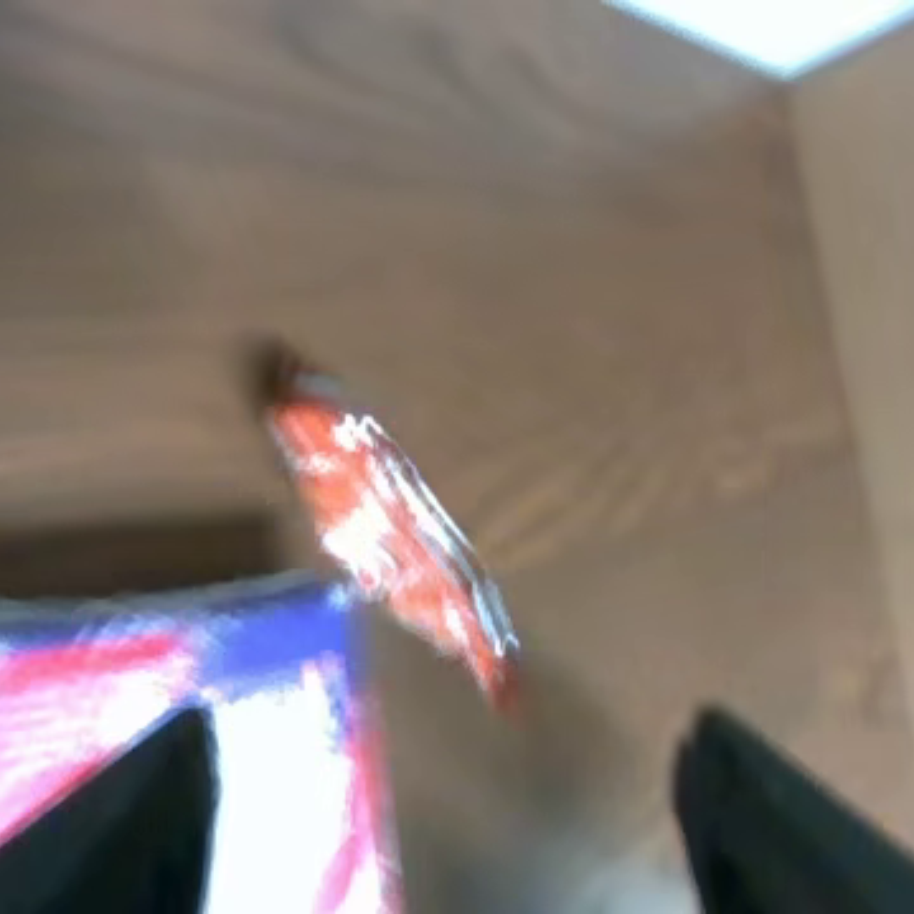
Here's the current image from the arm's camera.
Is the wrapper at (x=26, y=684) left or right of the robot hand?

left

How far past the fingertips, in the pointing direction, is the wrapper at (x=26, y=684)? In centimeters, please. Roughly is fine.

9 centimetres

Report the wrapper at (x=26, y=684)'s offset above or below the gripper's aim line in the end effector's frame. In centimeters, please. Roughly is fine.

7 centimetres down

